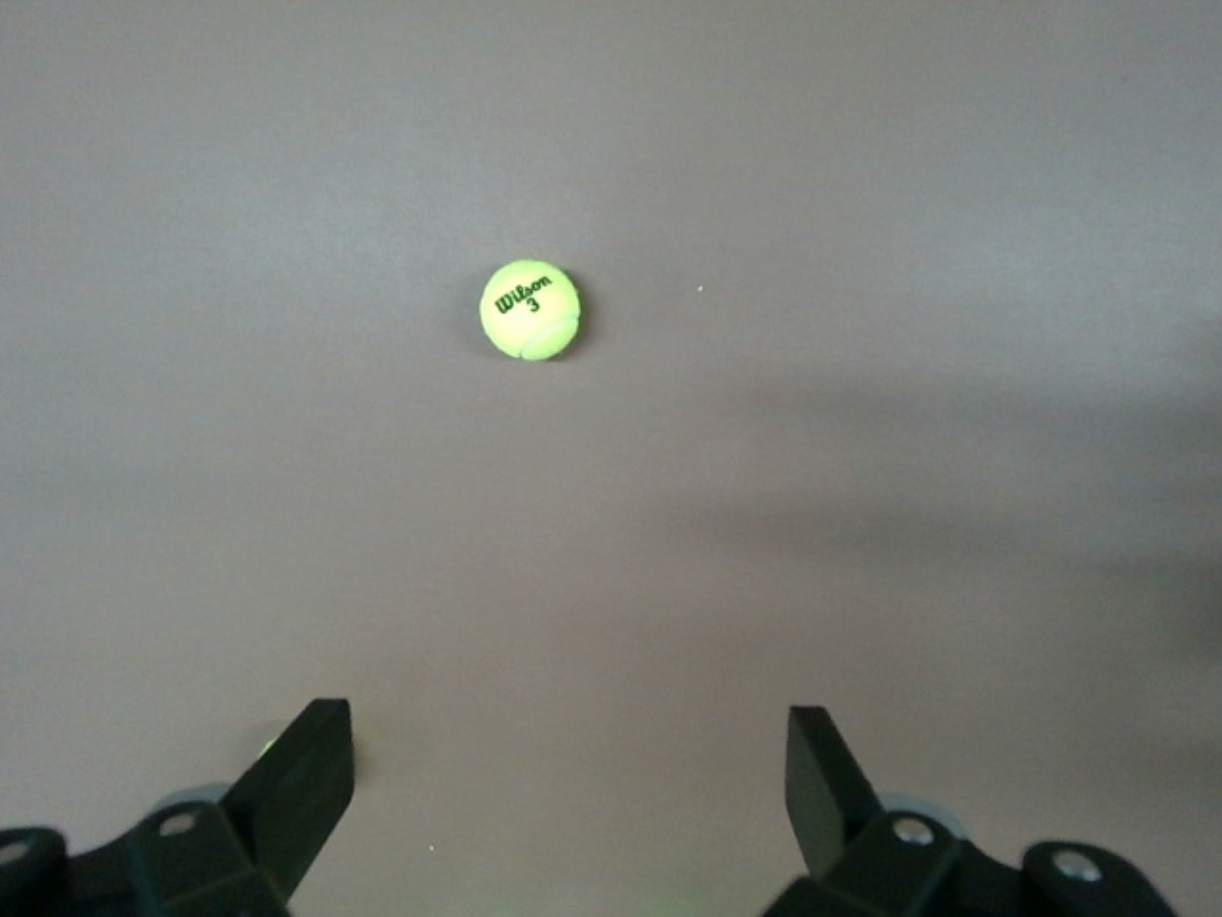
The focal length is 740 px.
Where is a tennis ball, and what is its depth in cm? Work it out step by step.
Location: (527, 304)
Edge pixels: (529, 260), (529, 360)
Apparent span = 360 − 260 = 100 px
True span ≈ 6.7 cm
Depth = focal length × true span / apparent span = 740 × 6.7 / 100 = 49.6 cm
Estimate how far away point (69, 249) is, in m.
0.548
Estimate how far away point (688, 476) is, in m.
0.571
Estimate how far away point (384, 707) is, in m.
0.620
